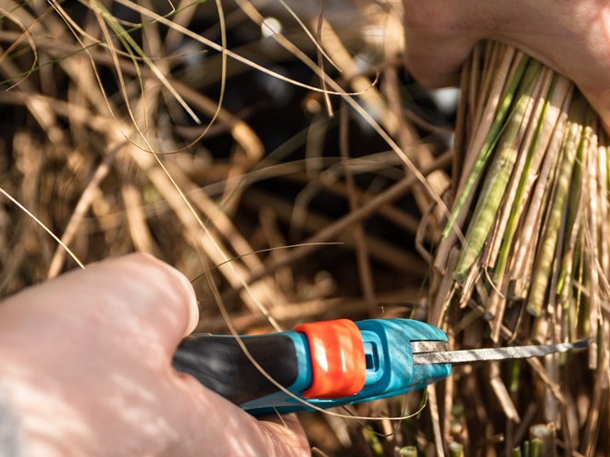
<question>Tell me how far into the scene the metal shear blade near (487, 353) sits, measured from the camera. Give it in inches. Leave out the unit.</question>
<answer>12.8</answer>
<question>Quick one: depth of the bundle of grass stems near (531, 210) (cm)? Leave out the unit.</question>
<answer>34.2</answer>
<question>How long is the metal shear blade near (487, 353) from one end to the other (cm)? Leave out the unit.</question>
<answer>4.5</answer>
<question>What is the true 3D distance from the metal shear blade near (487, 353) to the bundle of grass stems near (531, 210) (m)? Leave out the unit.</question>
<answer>0.046</answer>
